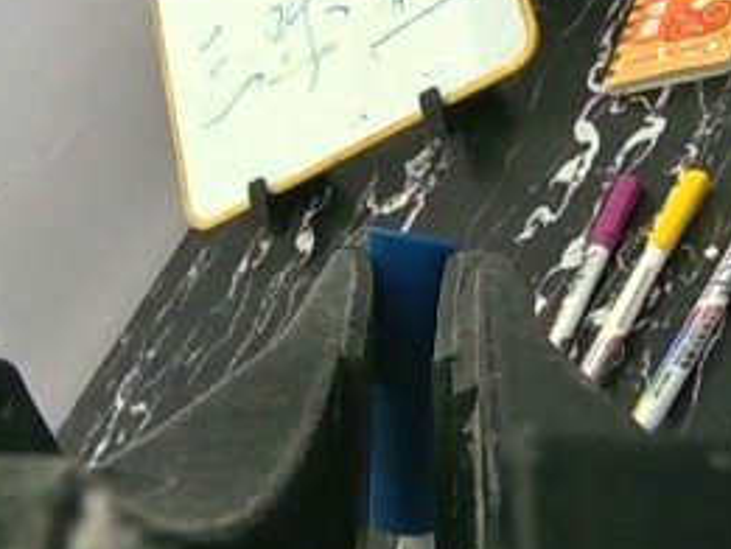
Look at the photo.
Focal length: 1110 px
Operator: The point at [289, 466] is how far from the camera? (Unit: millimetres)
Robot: 78 mm
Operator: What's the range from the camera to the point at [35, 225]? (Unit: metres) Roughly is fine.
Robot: 0.83 m
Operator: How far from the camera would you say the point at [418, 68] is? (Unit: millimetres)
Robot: 659 mm
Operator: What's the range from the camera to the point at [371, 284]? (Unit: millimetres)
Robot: 128 mm
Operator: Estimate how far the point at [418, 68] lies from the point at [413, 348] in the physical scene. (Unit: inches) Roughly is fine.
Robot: 21 in
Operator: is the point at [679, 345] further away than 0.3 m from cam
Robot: yes
